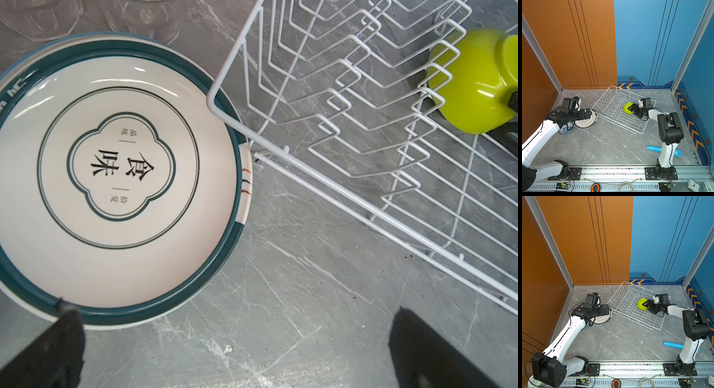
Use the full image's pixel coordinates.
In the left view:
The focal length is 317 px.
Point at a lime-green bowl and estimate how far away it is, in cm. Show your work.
Pixel: (479, 81)
Edge pixels: (465, 35), (508, 120)
Span in the image = √((508 - 465)² + (120 - 35)²) = 95 px
Actual span ≈ 9.3 cm
Depth = focal length · actual span / span in the image = 317 · 9.3 / 95 = 31.0 cm
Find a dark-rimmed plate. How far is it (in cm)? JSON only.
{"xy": [101, 184], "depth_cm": 24.0}
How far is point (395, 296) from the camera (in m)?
0.326
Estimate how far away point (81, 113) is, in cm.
24.4
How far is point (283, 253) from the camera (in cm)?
30.3
